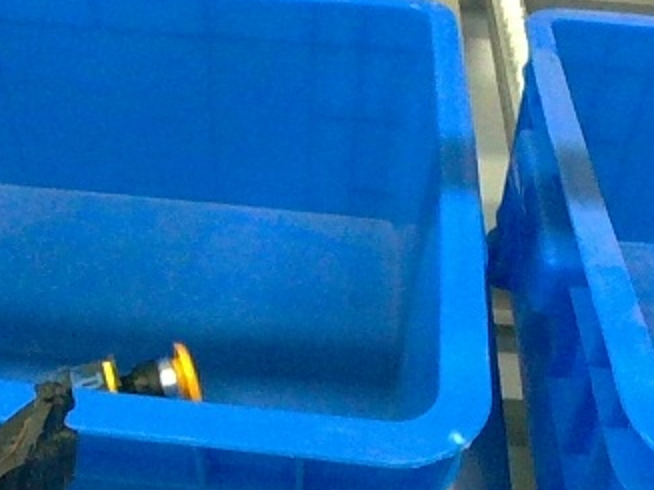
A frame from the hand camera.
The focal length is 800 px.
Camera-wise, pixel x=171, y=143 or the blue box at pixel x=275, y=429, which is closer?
The blue box at pixel x=275, y=429

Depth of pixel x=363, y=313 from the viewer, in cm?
About 49.3 cm

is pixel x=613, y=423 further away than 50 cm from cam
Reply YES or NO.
NO

